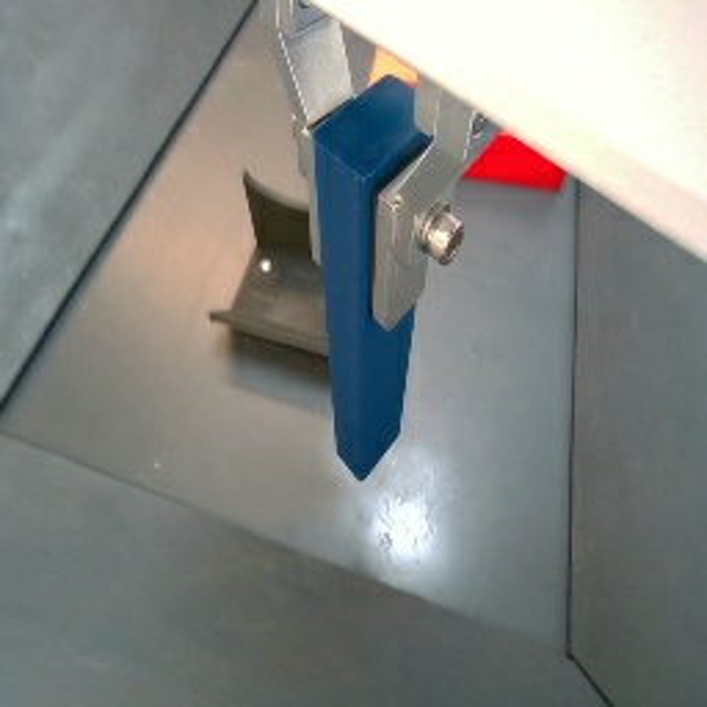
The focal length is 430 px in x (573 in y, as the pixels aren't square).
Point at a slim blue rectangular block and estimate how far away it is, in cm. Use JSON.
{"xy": [374, 136], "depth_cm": 12.1}
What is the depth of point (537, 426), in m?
0.372
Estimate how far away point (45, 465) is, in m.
0.348
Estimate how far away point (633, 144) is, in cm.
6.0
